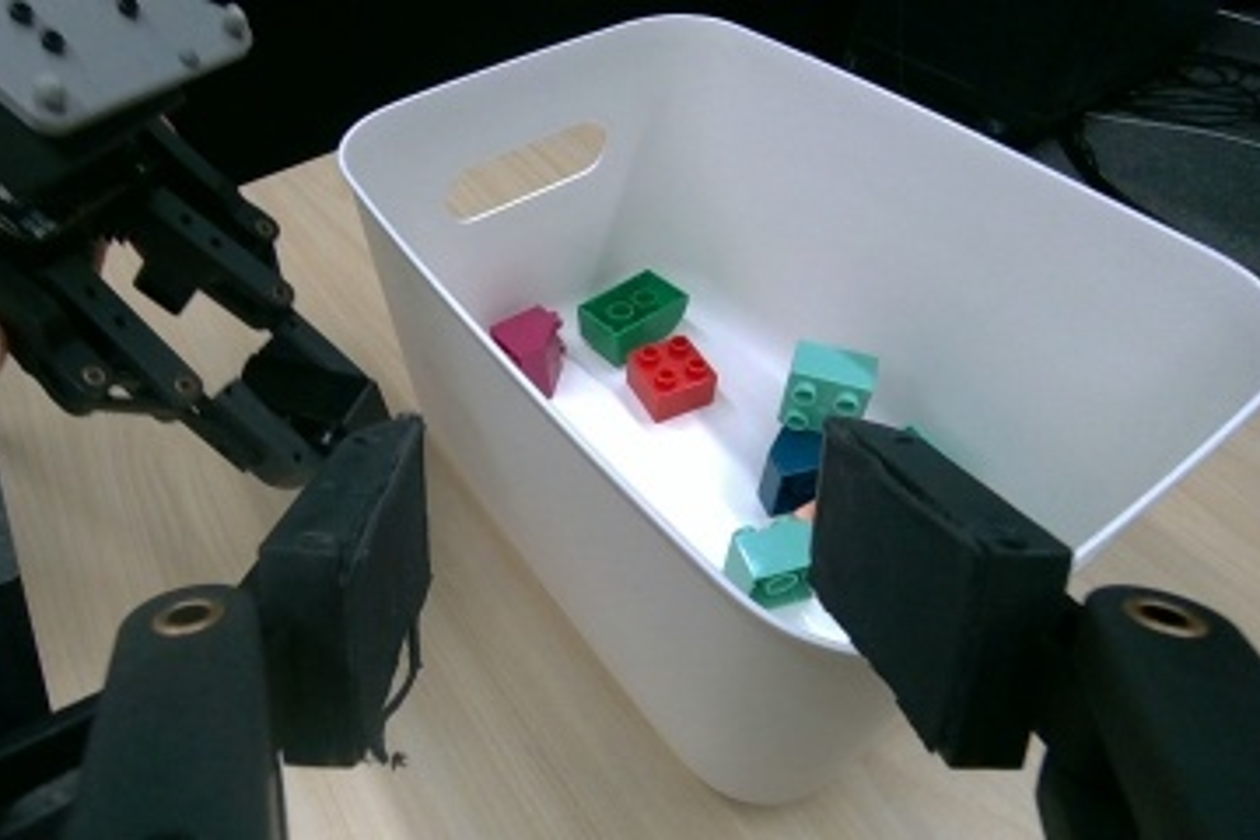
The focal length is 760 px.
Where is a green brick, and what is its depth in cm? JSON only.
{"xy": [631, 316], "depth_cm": 37.8}
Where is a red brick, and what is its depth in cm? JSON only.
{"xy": [673, 376], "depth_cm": 35.2}
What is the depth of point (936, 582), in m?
0.074
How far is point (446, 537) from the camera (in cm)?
33.3
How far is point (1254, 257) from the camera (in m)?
1.382
